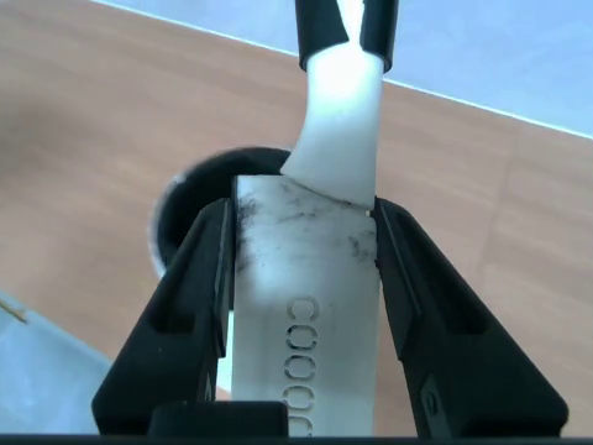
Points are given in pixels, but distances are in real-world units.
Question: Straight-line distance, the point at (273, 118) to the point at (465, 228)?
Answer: 34.5 centimeters

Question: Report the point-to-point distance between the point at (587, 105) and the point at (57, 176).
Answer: 78.6 centimeters

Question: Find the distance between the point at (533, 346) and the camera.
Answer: 44.5 centimeters

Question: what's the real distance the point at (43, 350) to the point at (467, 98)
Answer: 138.8 centimeters

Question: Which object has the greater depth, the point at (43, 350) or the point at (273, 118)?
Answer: the point at (43, 350)

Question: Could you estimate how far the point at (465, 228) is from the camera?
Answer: 54.3 centimeters

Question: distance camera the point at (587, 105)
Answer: 57.8 centimeters

